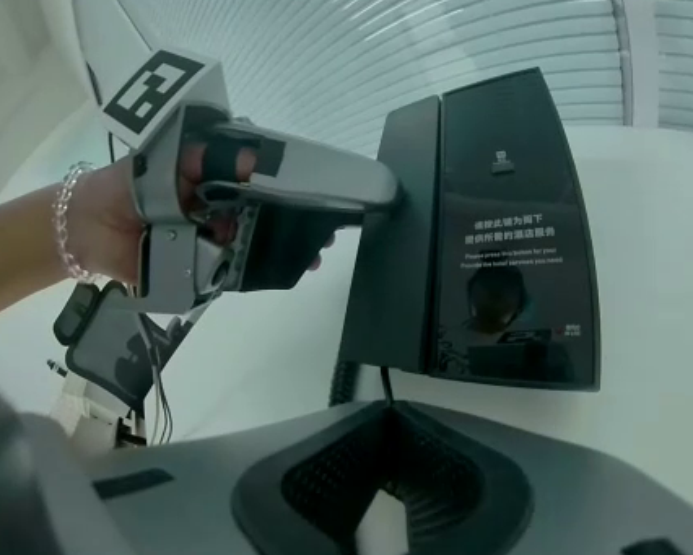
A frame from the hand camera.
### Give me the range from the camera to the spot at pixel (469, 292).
approx. 0.093 m

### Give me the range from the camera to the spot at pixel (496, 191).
approx. 0.096 m

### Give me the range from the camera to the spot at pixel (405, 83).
approx. 0.330 m

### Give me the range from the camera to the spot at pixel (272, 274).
approx. 0.183 m

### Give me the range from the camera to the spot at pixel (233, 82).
approx. 0.531 m

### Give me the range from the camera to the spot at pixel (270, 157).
approx. 0.121 m

